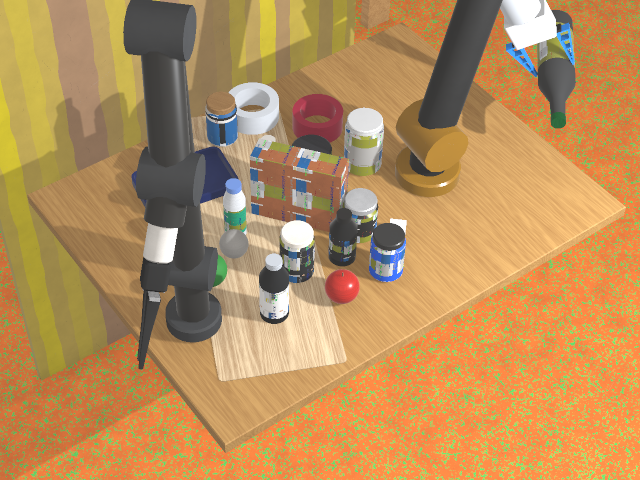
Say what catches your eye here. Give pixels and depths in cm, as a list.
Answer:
- ball (233, 243): 236.9 cm

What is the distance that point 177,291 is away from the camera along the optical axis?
2209 mm

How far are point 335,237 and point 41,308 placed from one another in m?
1.03

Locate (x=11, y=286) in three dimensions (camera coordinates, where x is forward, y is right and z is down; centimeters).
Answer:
(346.5, -86.3, 13.0)

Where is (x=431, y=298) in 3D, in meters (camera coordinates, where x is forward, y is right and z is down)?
(2.356, 0.212, 0.111)

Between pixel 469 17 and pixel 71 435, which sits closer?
pixel 469 17

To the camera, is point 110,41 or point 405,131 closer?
point 405,131

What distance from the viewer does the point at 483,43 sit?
2.31 meters

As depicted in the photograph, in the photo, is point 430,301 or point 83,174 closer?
point 430,301

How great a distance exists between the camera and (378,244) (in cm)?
230.8

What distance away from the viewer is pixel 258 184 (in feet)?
7.94

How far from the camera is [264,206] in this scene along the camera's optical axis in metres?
2.46

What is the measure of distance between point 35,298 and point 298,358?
102.1 cm

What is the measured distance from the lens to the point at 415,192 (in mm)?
2527

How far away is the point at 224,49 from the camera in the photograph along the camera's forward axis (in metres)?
2.88

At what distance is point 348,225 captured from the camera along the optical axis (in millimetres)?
2336

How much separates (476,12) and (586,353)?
4.527 feet

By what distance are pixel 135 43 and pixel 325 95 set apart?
0.98 m
